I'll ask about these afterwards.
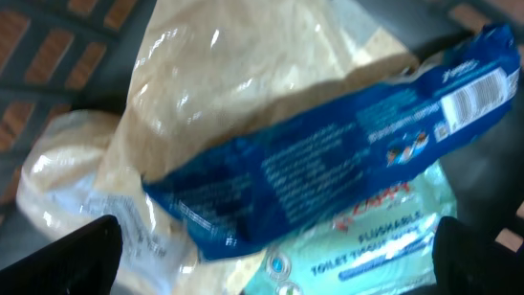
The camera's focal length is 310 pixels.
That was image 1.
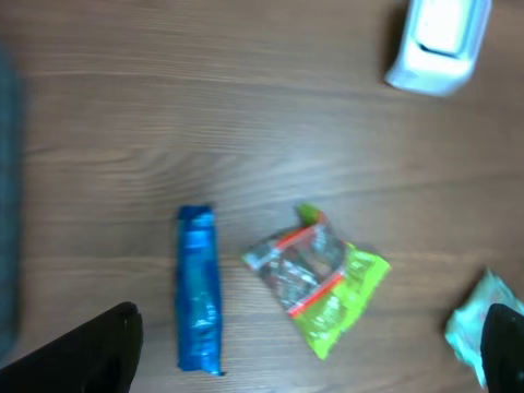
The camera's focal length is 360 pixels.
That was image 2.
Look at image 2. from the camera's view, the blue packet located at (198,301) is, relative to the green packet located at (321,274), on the left.
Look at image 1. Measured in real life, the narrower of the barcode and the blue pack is the barcode.
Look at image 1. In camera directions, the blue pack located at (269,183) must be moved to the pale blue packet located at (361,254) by 1.8 in right, 1.6 in down and 0.9 in forward.
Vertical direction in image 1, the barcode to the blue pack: down.
